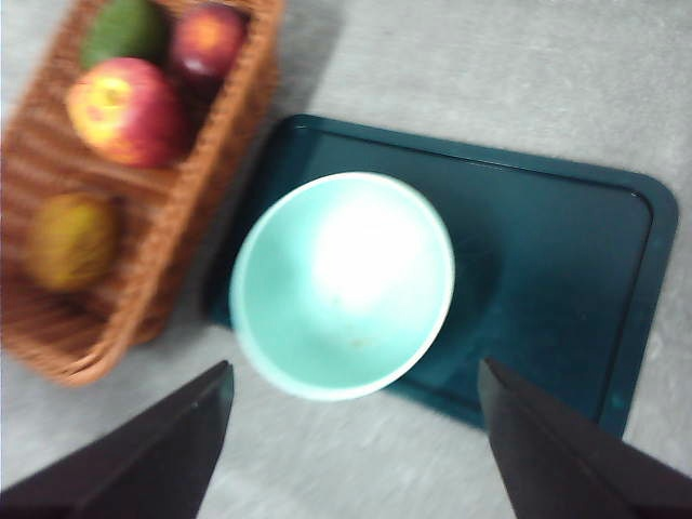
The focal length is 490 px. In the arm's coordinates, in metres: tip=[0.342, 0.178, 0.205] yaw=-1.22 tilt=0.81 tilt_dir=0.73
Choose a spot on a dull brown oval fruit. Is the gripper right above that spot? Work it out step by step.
Dull brown oval fruit: at (70, 240)
Spot straight below the gripper: (463, 415)
Error right in the image ≈ -0.238 m
Error up in the image ≈ 0.109 m
Image right, in the arm's axes = (cos(yaw), sin(yaw)) = (cos(-1.22), sin(-1.22)) = (0.344, -0.939)
Image up, in the arm's axes = (-sin(yaw), cos(yaw)) = (0.939, 0.344)
Move = error right × image right + error up × image up = -0.238 × (0.344, -0.939) + 0.109 × (0.939, 0.344) = (0.020, 0.261) m
Goal = tip + move = (0.342, 0.178) + (0.020, 0.261) = (0.362, 0.439) m
Distance to move = √(0.020² + 0.261²) = 0.262 m
Lined up (within 0.02 m)? 0.262 ≥ 0.02, so no
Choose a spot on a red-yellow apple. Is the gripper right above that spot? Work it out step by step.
Red-yellow apple: at (124, 110)
Spot straight below the gripper: (463, 415)
Error right in the image ≈ -0.189 m
Error up in the image ≈ 0.186 m
Image right, in the arm's axes = (cos(yaw), sin(yaw)) = (cos(-1.22), sin(-1.22)) = (0.344, -0.939)
Image up, in the arm's axes = (-sin(yaw), cos(yaw)) = (0.939, 0.344)
Move = error right × image right + error up × image up = -0.189 × (0.344, -0.939) + 0.186 × (0.939, 0.344) = (0.110, 0.241) m
Goal = tip + move = (0.342, 0.178) + (0.110, 0.241) = (0.452, 0.419) m
Distance to move = √(0.110² + 0.241²) = 0.265 m
Lined up (within 0.02 m)? 0.265 ≥ 0.02, so no
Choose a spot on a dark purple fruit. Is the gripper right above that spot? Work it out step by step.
Dark purple fruit: at (205, 41)
Spot straight below the gripper: (463, 415)
Error right in the image ≈ -0.136 m
Error up in the image ≈ 0.231 m
Image right, in the arm's axes = (cos(yaw), sin(yaw)) = (cos(-1.22), sin(-1.22)) = (0.344, -0.939)
Image up, in the arm's axes = (-sin(yaw), cos(yaw)) = (0.939, 0.344)
Move = error right × image right + error up × image up = -0.136 × (0.344, -0.939) + 0.231 × (0.939, 0.344) = (0.170, 0.207) m
Goal = tip + move = (0.342, 0.178) + (0.170, 0.207) = (0.512, 0.385) m
Distance to move = √(0.170² + 0.207²) = 0.268 m
Lined up (within 0.02 m)? 0.268 ≥ 0.02, so no
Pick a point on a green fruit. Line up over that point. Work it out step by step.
Green fruit: at (128, 27)
Spot straight below the gripper: (463, 415)
Error right in the image ≈ -0.204 m
Error up in the image ≈ 0.263 m
Image right, in the arm's axes = (cos(yaw), sin(yaw)) = (cos(-1.22), sin(-1.22)) = (0.344, -0.939)
Image up, in the arm's axes = (-sin(yaw), cos(yaw)) = (0.939, 0.344)
Move = error right × image right + error up × image up = -0.204 × (0.344, -0.939) + 0.263 × (0.939, 0.344) = (0.177, 0.282) m
Goal = tip + move = (0.342, 0.178) + (0.177, 0.282) = (0.519, 0.460) m
Distance to move = √(0.177² + 0.282²) = 0.333 m
Lined up before moving (within 0.02 m)? 0.333 ≥ 0.02, so no
